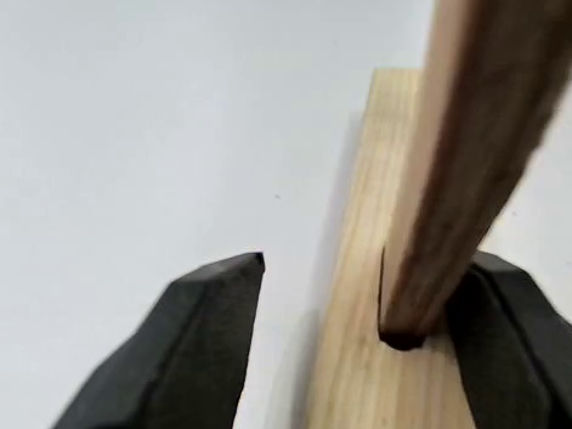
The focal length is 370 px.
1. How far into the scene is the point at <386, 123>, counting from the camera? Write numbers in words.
fifteen centimetres
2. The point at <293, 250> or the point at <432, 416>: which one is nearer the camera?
the point at <432, 416>
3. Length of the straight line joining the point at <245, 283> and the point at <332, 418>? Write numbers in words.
four centimetres
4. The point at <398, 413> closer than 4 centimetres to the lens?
nope
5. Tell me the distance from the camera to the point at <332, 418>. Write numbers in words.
eight centimetres
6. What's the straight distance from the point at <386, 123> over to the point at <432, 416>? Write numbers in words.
eleven centimetres
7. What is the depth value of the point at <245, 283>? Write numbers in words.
nine centimetres
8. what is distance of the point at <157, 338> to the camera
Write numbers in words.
six centimetres
